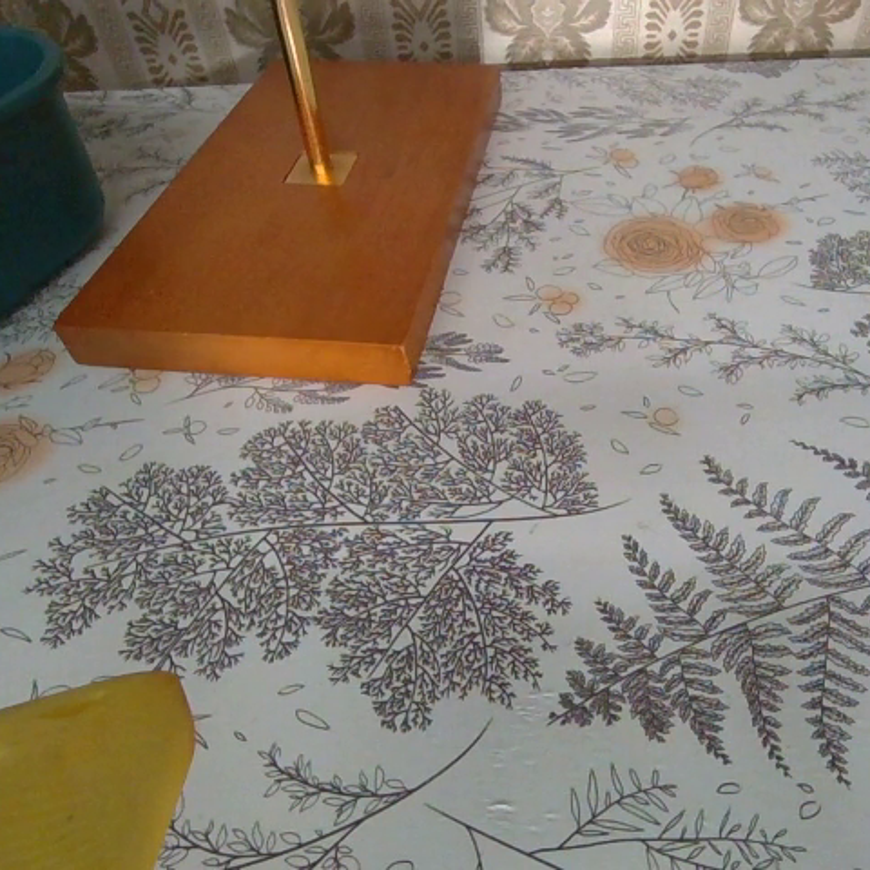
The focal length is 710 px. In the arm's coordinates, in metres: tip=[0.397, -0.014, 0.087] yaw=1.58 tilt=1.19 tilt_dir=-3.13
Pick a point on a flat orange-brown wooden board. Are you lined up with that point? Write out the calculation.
Flat orange-brown wooden board: at (258, 238)
Going straight down, the gripper lands at: (548, 842)
Offset right in the image ≈ -0.102 m
Offset up in the image ≈ 0.196 m
Image right, in the arm's axes = (cos(yaw), sin(yaw)) = (cos(1.58), sin(1.58)) = (-0.009, 1.000)
Image up, in the arm's axes = (-sin(yaw), cos(yaw)) = (-1.000, -0.009)
Move = offset right * image right + offset up * image up = -0.102 * (-0.009, 1.000) + 0.196 * (-1.000, -0.009) = (-0.195, -0.104) m
New position = tip + move = (0.397, -0.014) + (-0.195, -0.104) = (0.202, -0.118) m
Distance to move = sqrt((-0.195)^2 + (-0.104)^2) = 0.221 m
Lined up (within 0.02 m)? 0.221 >= 0.02, so no
